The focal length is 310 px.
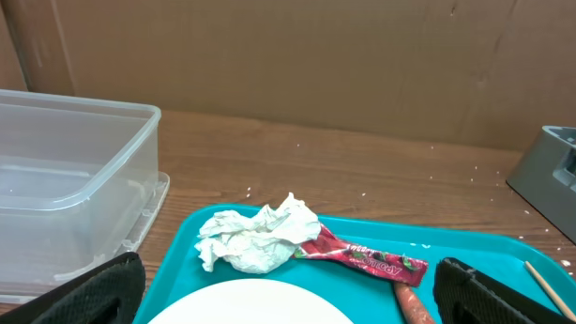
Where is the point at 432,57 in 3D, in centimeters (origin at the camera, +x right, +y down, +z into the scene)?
(26.1, -18.8, 54.5)

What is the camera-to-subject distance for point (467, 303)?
79mm

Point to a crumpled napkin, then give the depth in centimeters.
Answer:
[261,238], 27.6 centimeters

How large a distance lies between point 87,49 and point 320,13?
434 mm

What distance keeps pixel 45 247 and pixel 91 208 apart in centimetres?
4.7

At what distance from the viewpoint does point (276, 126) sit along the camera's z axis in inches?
23.59

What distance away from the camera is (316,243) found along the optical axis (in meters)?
0.31

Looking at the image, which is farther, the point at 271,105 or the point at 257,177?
the point at 271,105

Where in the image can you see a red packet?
[365,259]

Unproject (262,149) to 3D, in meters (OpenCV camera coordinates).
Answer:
(-0.043, -0.020, 0.510)

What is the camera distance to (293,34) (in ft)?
1.76

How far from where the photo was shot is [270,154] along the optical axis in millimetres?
500

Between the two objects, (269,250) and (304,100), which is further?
(304,100)

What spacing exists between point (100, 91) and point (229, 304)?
0.55 meters

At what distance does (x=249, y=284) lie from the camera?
0.25m

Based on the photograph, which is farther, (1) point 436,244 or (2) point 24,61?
(2) point 24,61

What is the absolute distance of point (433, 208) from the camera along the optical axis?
16.68 inches

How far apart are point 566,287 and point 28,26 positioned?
0.88 m

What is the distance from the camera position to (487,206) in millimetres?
441
